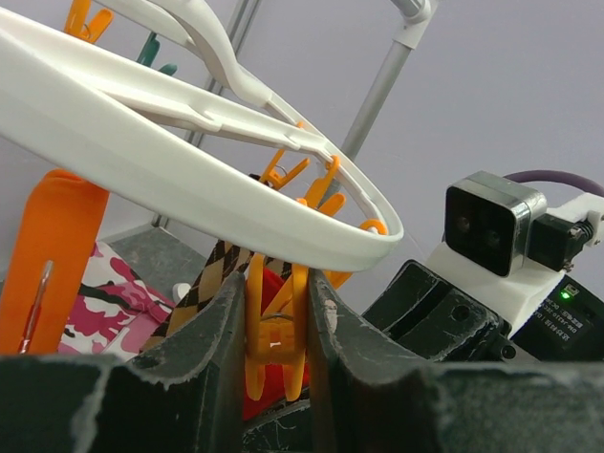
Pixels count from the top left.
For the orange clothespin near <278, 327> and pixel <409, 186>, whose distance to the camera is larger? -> pixel <409, 186>
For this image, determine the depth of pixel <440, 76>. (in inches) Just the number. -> 27.6
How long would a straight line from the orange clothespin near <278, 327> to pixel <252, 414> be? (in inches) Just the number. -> 2.4
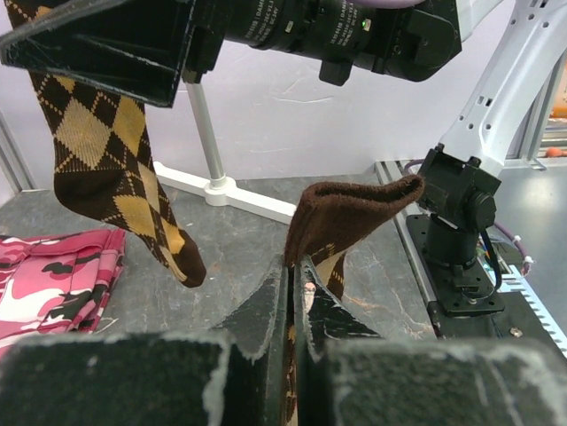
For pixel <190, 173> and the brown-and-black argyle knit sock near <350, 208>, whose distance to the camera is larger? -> pixel <190, 173>
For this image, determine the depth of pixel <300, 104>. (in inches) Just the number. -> 27.9
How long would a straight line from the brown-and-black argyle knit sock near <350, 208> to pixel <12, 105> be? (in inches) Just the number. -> 32.5
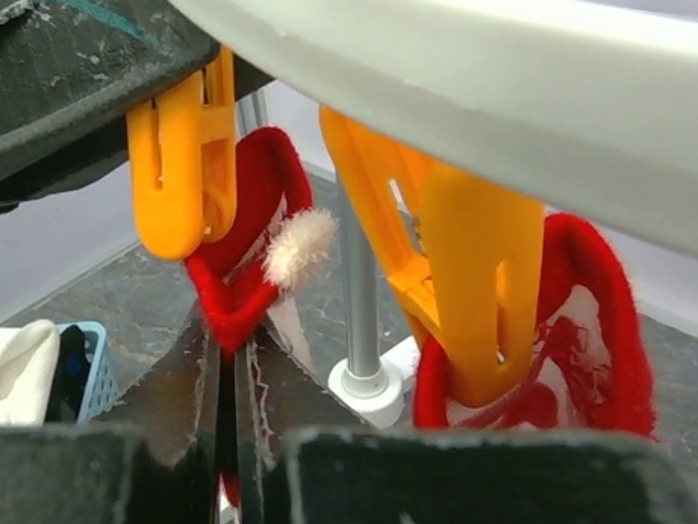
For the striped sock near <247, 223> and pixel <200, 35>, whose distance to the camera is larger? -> striped sock near <247, 223>
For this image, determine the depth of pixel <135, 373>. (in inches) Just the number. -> 22.5
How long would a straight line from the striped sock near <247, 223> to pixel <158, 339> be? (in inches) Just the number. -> 20.0
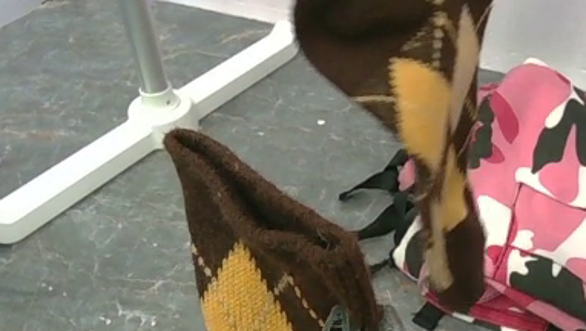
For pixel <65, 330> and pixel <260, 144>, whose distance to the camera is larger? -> pixel <260, 144>
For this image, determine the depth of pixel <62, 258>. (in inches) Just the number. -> 20.1
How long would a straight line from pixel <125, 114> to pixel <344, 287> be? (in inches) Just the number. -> 22.6
